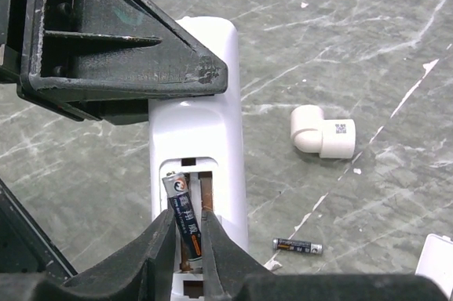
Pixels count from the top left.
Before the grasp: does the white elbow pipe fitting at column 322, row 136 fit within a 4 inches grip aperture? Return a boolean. True
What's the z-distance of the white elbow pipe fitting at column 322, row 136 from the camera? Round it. ~13 inches.
